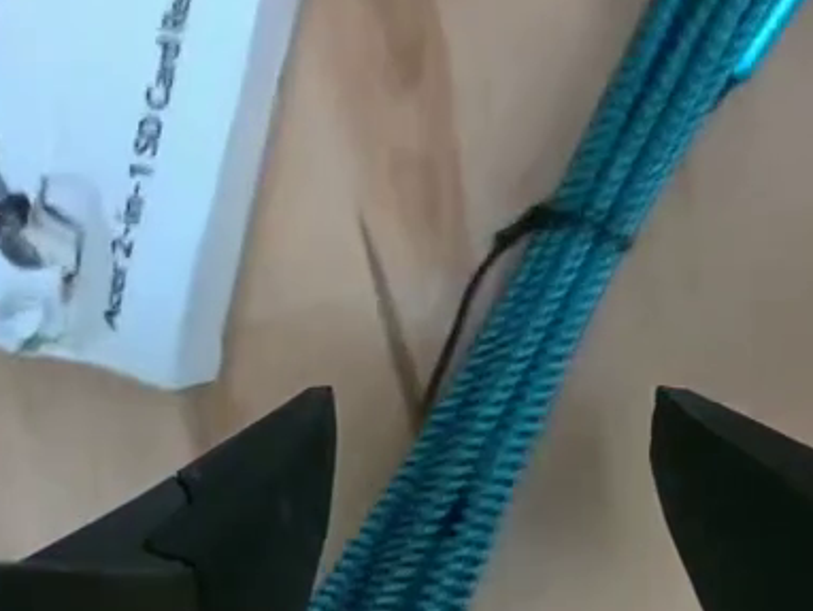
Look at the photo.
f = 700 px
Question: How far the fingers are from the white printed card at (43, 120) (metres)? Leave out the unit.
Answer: 0.094

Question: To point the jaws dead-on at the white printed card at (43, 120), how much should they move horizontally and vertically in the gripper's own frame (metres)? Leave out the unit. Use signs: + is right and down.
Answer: (-0.079, -0.044)

